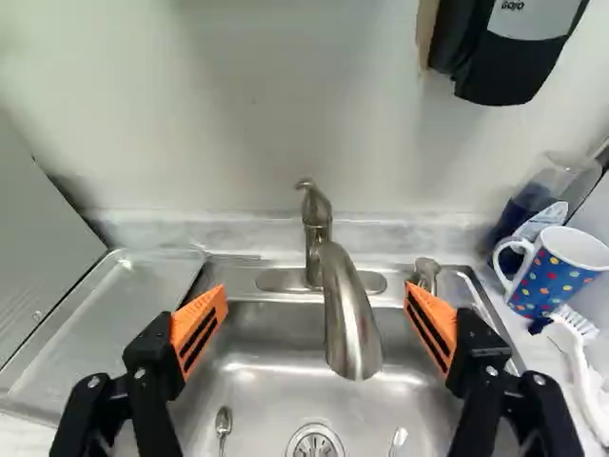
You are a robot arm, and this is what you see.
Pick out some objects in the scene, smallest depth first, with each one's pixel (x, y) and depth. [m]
1. metal faucet: [353, 347], 0.186 m
2. black soap dispenser: [495, 52], 0.214 m
3. polka dot mug: [561, 260], 0.298 m
4. blue bottle: [540, 202], 0.340 m
5. metal tray: [88, 332], 0.401 m
6. metal spoon: [224, 418], 0.463 m
7. stainless steel sink: [266, 363], 0.529 m

